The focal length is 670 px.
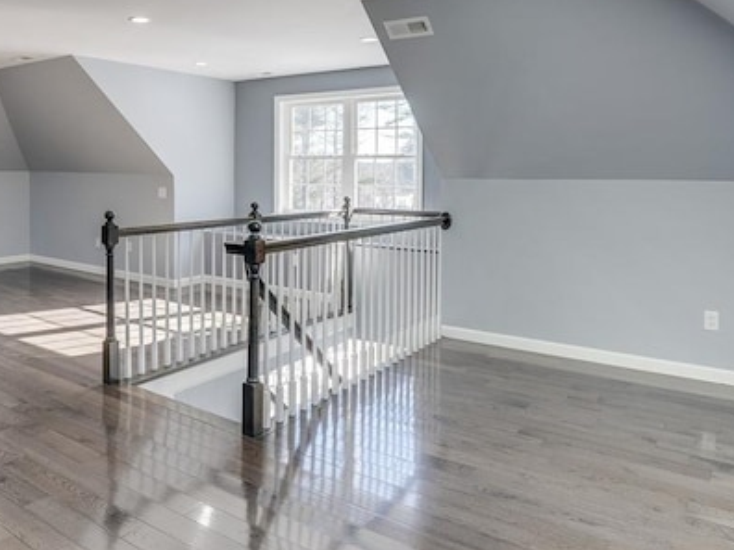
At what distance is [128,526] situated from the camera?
8.03 ft

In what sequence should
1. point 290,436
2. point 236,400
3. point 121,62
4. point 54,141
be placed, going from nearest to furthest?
point 290,436 → point 236,400 → point 121,62 → point 54,141

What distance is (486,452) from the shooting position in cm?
330

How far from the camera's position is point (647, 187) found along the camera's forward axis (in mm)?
4705

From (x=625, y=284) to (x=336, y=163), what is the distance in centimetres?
337

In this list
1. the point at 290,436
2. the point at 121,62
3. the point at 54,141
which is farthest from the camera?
the point at 54,141

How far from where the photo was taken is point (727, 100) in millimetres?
3976

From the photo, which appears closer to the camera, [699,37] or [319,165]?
[699,37]

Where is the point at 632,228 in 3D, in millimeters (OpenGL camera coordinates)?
(1789, 321, -4782)

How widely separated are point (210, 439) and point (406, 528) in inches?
46.9

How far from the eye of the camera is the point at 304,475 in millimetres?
2964

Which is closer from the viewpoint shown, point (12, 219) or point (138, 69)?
point (138, 69)

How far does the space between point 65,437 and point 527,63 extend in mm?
3399

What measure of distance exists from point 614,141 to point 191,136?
15.4 feet

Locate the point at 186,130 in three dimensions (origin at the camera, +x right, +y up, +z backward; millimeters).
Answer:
(-2037, 1626, -7366)

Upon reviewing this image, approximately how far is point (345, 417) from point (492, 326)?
2.03 meters

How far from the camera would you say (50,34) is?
16.8 ft

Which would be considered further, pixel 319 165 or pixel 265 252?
pixel 319 165

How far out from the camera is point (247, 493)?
9.08ft

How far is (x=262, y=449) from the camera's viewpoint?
322cm

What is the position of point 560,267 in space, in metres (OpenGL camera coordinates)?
(1.38, 0.06, -5.05)

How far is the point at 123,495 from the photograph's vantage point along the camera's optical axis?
2.68m

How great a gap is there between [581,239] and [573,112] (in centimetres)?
97
